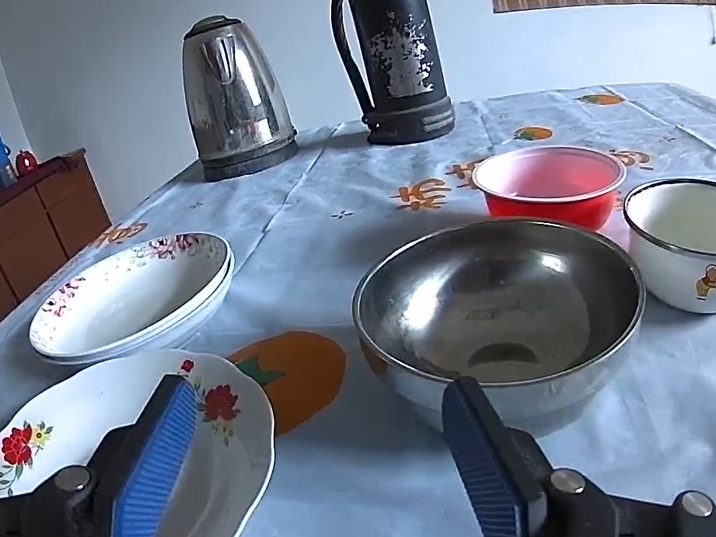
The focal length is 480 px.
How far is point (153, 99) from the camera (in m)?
2.139
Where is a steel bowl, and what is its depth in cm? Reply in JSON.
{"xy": [529, 308], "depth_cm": 21.5}
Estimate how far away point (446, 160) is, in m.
0.532
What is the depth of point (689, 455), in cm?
14.3
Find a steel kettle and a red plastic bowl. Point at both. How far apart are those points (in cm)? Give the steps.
Steel kettle: at (235, 104), depth ~ 68.1 cm
Red plastic bowl: at (546, 182), depth ~ 35.2 cm
Offset across the image ~ 35.0 cm
Depth offset = 68.1 - 35.2 = 32.9 cm
Total distance = sqrt(offset across the image**2 + depth offset**2) = sqrt(35.0**2 + 32.9**2) = 48.0 cm
